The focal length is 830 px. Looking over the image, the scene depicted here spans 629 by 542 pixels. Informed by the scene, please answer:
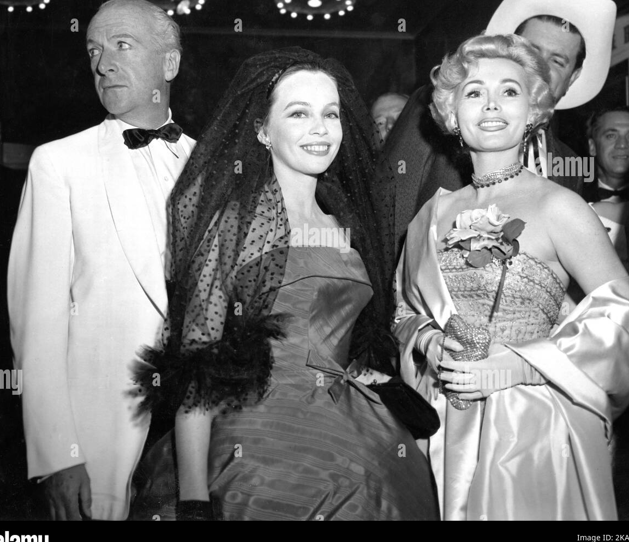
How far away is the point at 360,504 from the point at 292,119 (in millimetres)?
1288

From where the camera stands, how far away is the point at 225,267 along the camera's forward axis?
2721 millimetres

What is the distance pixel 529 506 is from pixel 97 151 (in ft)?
6.34

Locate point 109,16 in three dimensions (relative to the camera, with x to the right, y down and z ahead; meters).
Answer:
(-0.75, -0.93, 3.05)

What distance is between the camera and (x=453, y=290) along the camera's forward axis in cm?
281

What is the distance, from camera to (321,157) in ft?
9.38

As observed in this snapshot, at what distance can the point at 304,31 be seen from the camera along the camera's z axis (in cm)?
324

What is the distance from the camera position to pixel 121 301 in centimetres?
295

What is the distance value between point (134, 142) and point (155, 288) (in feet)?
1.77

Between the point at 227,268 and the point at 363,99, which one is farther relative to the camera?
the point at 363,99

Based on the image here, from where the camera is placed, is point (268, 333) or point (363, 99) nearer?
point (268, 333)

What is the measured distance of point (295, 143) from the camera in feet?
9.31

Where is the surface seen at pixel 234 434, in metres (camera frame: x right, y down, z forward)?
(-0.26, 0.52, 2.67)

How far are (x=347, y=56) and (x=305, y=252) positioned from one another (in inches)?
36.2

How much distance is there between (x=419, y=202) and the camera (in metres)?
3.23

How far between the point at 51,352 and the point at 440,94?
1.65 metres

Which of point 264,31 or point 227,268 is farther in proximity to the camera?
point 264,31

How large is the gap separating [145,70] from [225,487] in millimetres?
1504

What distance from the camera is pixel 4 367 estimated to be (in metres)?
3.04

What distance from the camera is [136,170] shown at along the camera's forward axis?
9.85ft

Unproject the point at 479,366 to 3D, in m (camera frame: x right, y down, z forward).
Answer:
(0.53, 0.31, 2.68)
